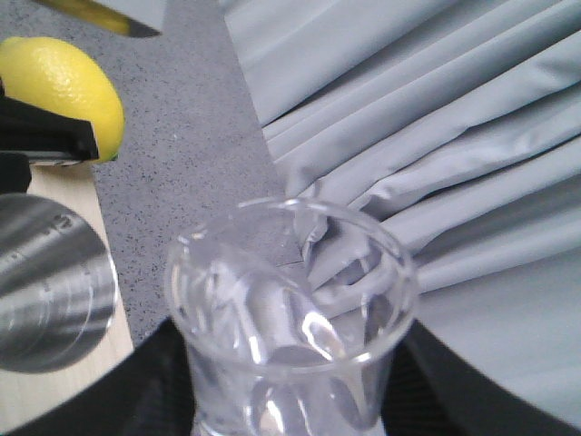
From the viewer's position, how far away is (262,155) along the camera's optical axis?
61.2cm

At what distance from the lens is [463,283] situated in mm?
546

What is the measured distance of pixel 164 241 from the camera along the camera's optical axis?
1.288ft

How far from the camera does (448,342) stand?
54.4 centimetres

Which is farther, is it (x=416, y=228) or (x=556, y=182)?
(x=416, y=228)

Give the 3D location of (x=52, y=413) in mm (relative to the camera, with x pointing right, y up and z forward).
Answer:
(-37, -31, 68)

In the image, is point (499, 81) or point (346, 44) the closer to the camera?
point (499, 81)

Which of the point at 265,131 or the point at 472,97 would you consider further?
the point at 265,131

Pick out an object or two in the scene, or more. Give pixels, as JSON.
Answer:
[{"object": "clear glass beaker", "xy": [290, 310]}]

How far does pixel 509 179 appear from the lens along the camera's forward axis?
0.476 m

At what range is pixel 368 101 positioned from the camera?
0.560 meters

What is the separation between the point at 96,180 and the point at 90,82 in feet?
0.333

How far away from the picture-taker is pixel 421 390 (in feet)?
0.265

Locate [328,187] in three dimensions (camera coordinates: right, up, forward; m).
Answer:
(0.046, 0.028, 0.593)

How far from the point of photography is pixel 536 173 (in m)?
0.464

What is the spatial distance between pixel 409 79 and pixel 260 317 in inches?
18.36

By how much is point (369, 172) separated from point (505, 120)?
16.0cm

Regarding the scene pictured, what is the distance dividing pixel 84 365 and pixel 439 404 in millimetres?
257
